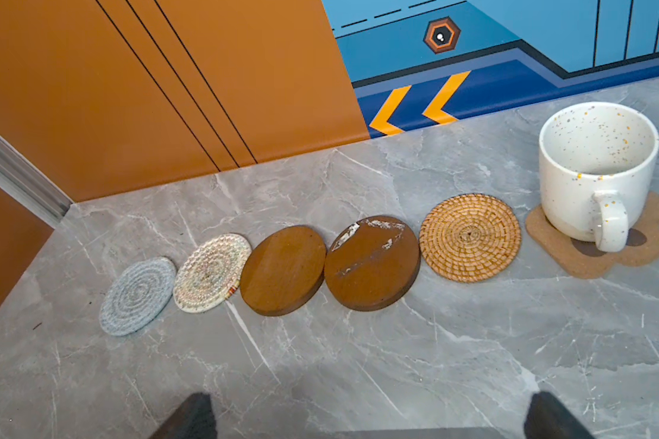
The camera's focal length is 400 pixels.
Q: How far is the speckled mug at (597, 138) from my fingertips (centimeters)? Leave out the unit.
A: 37.0
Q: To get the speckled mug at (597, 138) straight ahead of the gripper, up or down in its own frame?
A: down
